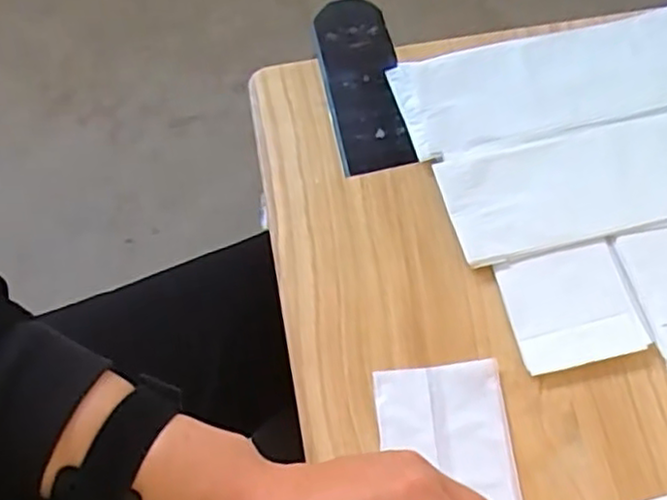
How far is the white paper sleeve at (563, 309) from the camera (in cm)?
44.8
